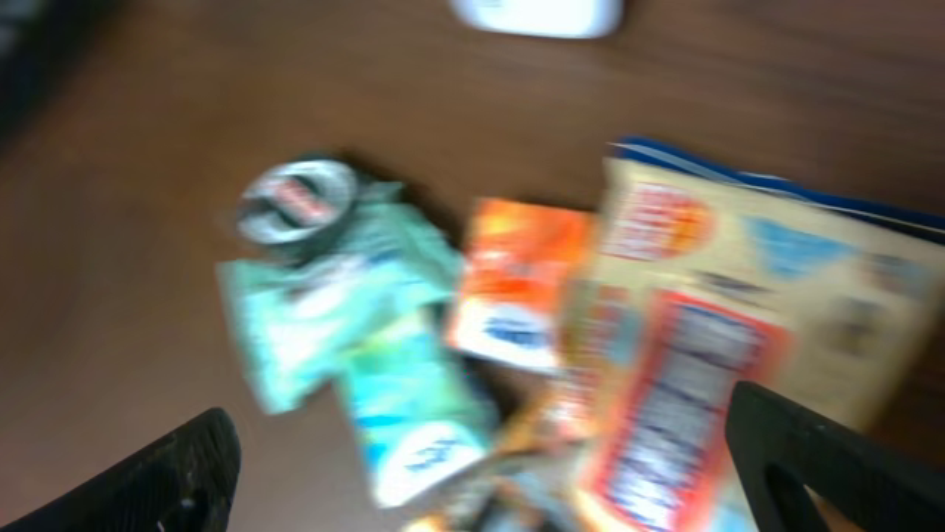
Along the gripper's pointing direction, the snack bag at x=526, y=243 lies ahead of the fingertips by 13 cm.
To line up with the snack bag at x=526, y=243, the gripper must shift right.
